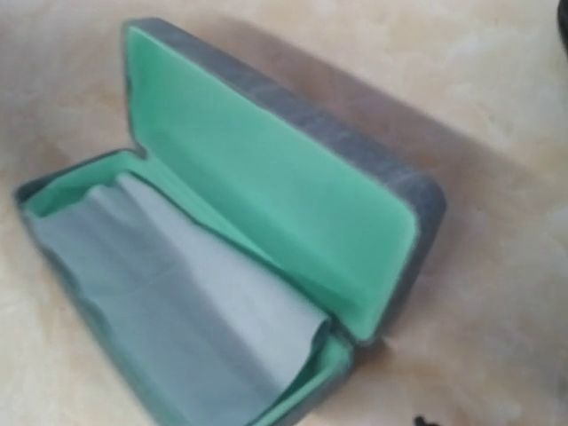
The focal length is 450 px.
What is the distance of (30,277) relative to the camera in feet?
0.848

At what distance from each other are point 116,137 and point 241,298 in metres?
0.146

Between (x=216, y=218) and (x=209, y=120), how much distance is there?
0.136 ft

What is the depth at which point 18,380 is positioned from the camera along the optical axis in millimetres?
240

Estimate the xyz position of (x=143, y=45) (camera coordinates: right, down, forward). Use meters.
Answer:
(-0.060, -0.074, 0.188)

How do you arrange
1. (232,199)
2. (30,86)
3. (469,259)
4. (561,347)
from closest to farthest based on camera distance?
(561,347)
(469,259)
(232,199)
(30,86)

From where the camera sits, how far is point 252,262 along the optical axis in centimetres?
17.4

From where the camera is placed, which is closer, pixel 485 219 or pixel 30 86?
pixel 485 219

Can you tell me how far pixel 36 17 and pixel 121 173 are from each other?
10.13 inches

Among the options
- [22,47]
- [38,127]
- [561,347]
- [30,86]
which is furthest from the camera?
[22,47]

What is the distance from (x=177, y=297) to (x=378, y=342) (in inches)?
3.06

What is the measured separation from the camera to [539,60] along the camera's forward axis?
163 mm

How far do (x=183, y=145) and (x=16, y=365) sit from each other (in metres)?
0.175

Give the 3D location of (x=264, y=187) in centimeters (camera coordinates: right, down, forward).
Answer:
(-0.6, -1.0, 16.9)

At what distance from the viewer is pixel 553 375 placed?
0.430 ft

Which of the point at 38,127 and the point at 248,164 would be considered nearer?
the point at 248,164

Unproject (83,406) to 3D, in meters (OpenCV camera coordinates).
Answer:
(-0.101, 0.100, 0.212)

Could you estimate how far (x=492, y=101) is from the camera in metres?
0.167

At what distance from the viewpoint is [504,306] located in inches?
5.70

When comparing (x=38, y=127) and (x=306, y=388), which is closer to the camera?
(x=306, y=388)

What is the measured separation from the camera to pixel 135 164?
223mm

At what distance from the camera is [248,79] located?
0.159 metres

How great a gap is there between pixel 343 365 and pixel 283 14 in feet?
0.584
